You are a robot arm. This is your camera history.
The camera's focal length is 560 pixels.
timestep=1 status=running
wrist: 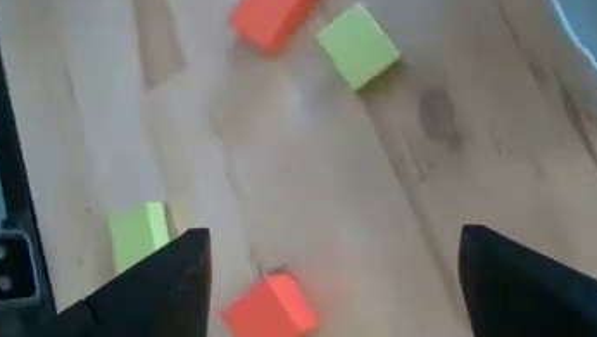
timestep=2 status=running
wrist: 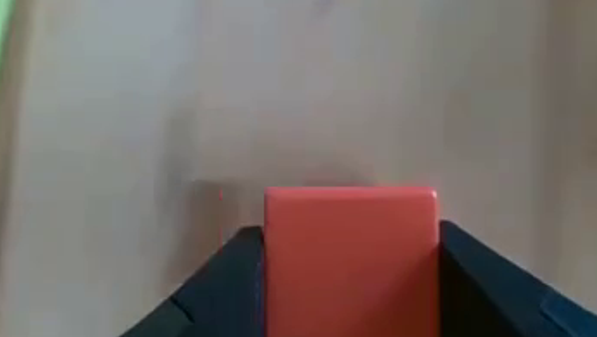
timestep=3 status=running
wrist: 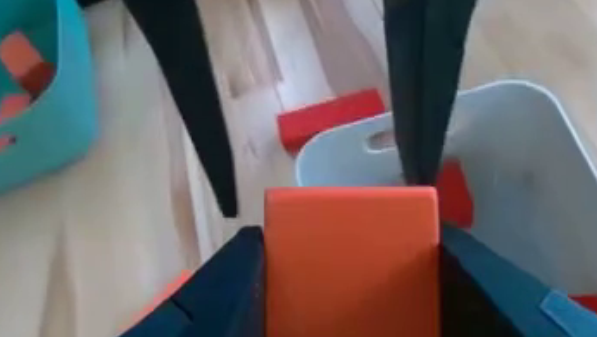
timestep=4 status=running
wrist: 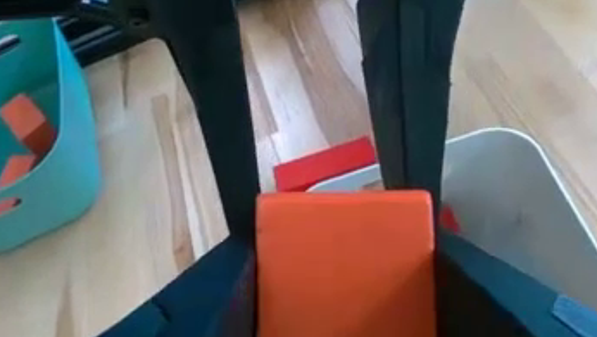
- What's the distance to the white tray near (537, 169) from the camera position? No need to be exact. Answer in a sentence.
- By my estimate, the white tray near (537, 169) is 30 centimeters from the camera.
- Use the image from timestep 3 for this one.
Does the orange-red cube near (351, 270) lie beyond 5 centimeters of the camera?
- Yes.
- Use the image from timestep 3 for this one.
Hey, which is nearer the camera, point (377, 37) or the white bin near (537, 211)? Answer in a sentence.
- Depth-wise, of point (377, 37) and the white bin near (537, 211), the nearer is the white bin near (537, 211).
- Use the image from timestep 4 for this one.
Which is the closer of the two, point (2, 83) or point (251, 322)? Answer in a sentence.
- When point (2, 83) and point (251, 322) are compared by distance to the camera, the closer is point (251, 322).
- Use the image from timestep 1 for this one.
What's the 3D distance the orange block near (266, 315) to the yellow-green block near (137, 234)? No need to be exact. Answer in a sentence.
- Measured in 3D, the distance from the orange block near (266, 315) to the yellow-green block near (137, 234) is 9 centimeters.
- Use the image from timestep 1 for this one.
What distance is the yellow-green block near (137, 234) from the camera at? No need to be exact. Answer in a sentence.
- From where the picture was taken, the yellow-green block near (137, 234) is about 30 centimeters away.
